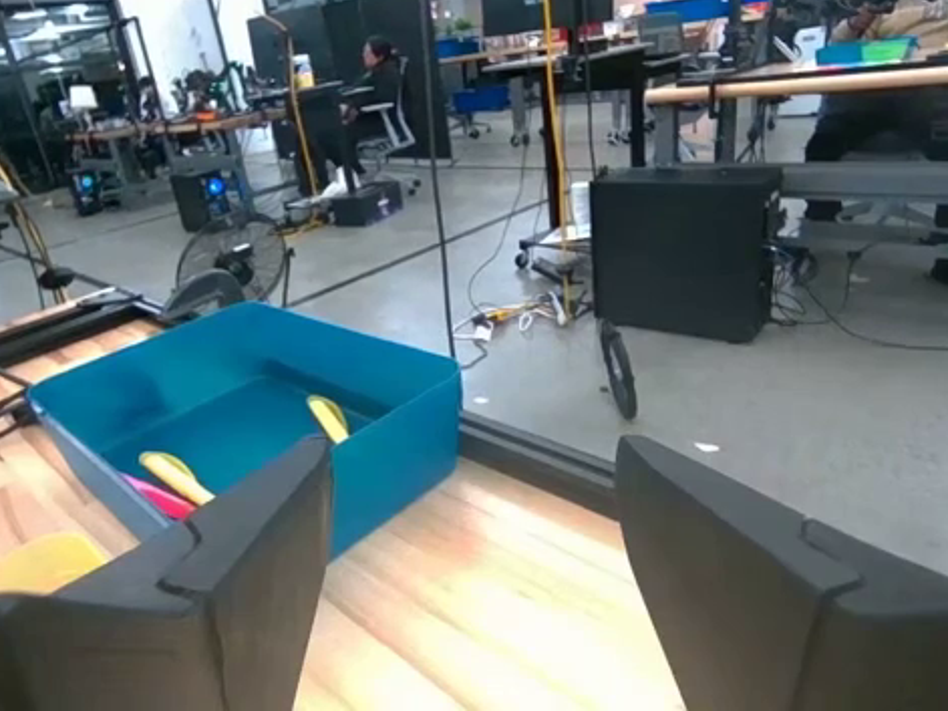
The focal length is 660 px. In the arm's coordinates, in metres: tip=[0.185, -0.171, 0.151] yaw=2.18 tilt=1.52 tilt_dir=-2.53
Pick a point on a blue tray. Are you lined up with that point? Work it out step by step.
Blue tray: at (262, 421)
Going straight down, the gripper lands: below the picture
Offset right in the picture ~ -0.152 m
Offset up in the picture ~ 0.348 m
Picture right, in the arm's axes = (cos(yaw), sin(yaw)) = (cos(2.18), sin(2.18)) = (-0.572, 0.820)
Picture up, in the arm's axes = (-sin(yaw), cos(yaw)) = (-0.820, -0.572)
Move = offset right * picture right + offset up * picture up = -0.152 * (-0.572, 0.820) + 0.348 * (-0.820, -0.572) = (-0.198, -0.324) m
Goal = tip + move = (0.185, -0.171) + (-0.198, -0.324) = (-0.013, -0.495) m
Distance to move = sqrt((-0.198)**2 + (-0.324)**2) = 0.380 m
Lined up (within 0.02 m)? 0.380 >= 0.02, so no
